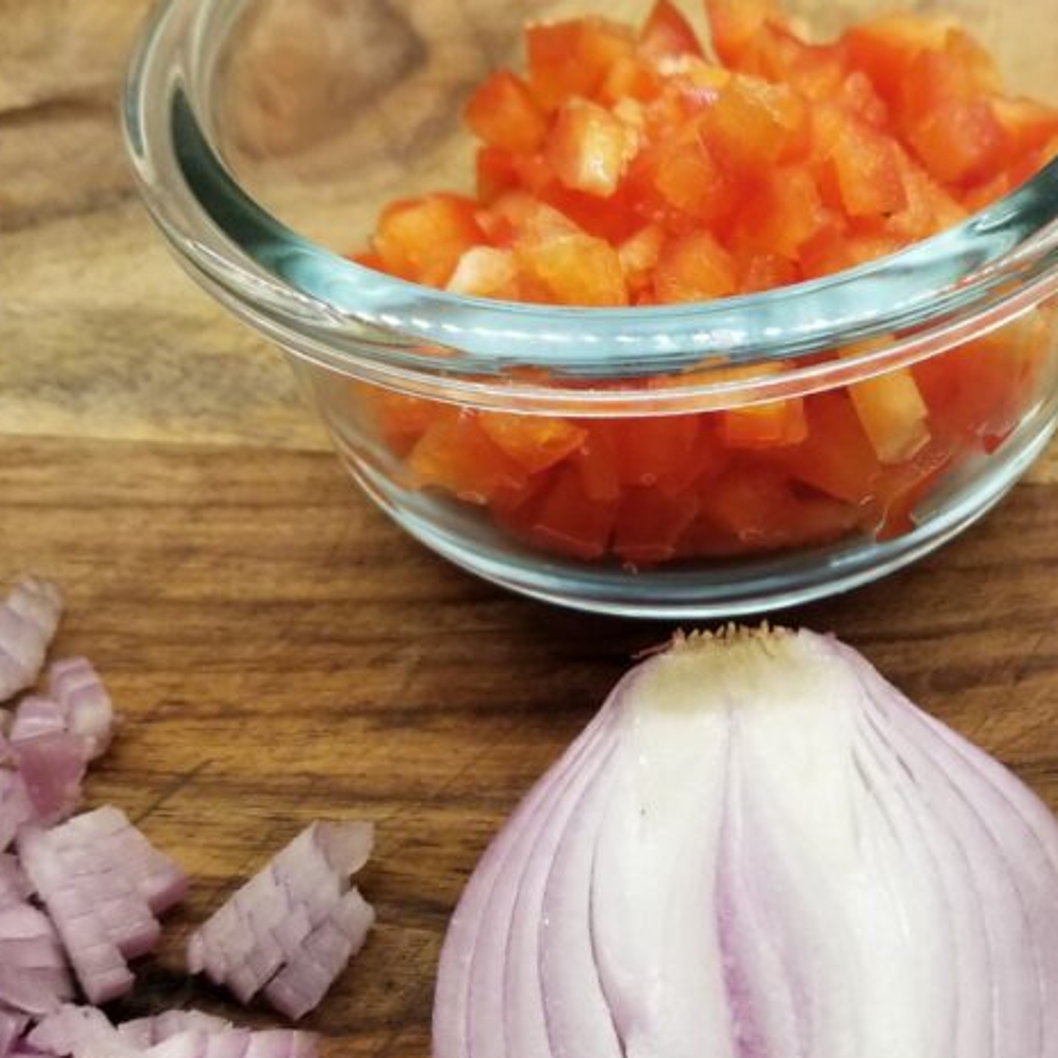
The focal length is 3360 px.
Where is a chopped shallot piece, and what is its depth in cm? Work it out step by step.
Pixel: (101, 893)
Edges: (83, 815), (124, 988)
Span in pixels = √((124 - 83)² + (988 - 815)²) = 178 px
Physical span ≈ 1.2 cm
Distance = focal length × physical span / span in pixels = 3360 × 1.2 / 178 = 22.7 cm
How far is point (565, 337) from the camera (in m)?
0.212
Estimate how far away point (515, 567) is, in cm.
23.7
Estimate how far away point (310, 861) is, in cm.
21.9
